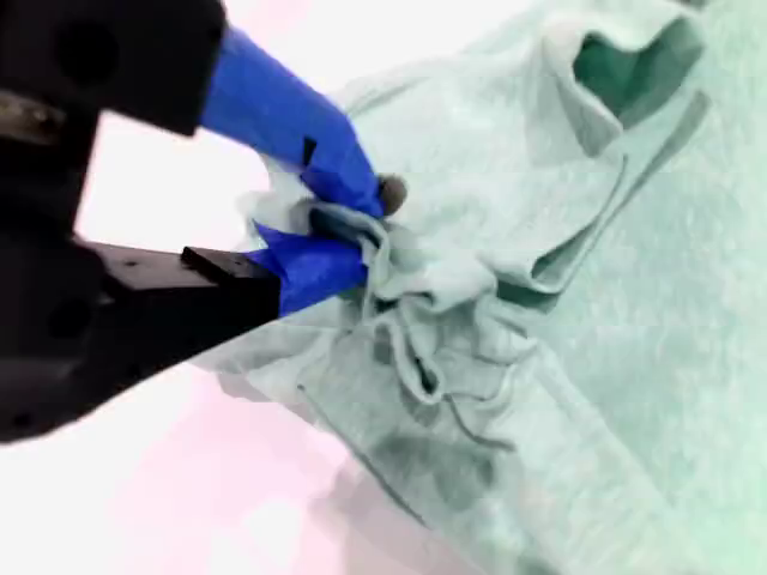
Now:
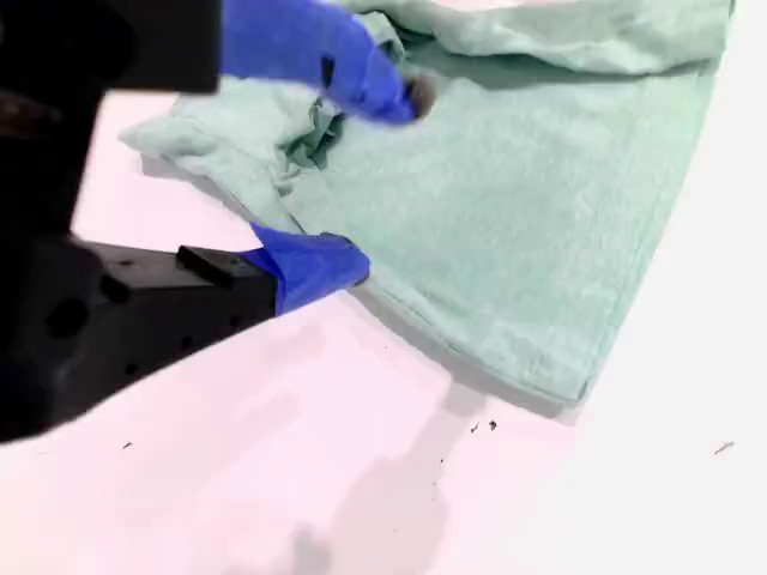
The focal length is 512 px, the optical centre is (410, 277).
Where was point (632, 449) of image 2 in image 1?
out of view
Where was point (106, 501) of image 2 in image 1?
out of view
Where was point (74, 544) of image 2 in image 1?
out of view
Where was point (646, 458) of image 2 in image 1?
out of view
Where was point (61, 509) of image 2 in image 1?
out of view
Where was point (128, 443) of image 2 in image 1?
out of view
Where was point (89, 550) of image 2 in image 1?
out of view
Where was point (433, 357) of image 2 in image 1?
out of view
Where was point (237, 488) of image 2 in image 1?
out of view
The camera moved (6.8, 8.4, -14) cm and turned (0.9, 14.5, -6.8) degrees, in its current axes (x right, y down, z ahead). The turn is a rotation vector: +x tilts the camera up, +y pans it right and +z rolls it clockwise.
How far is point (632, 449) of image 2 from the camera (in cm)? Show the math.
Match in image 1: out of view, so can't triangulate
Depth by eye ≈ 16.3 cm
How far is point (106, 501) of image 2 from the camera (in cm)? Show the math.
Match in image 1: out of view, so can't triangulate
Depth by eye ≈ 23.8 cm
